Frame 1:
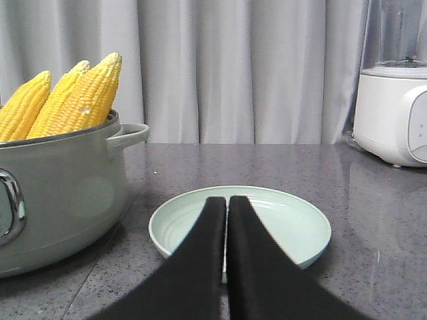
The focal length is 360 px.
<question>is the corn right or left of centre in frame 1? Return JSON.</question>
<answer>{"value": "left"}</answer>
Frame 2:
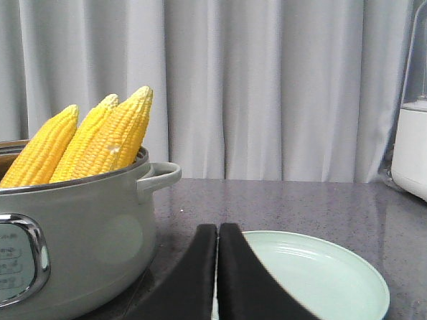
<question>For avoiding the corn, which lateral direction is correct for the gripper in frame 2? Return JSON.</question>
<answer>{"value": "right"}</answer>
